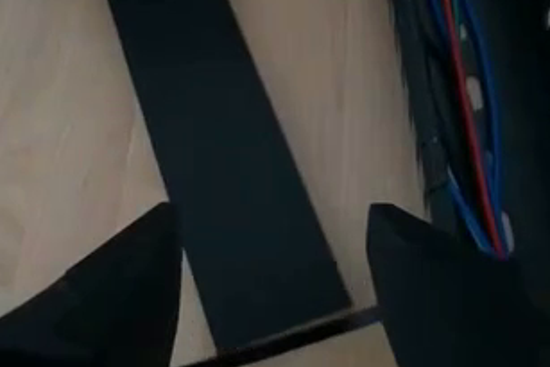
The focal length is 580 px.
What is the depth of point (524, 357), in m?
0.06
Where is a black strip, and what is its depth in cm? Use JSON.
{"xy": [260, 256], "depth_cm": 21.2}
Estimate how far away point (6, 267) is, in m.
0.24
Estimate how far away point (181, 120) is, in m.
0.24
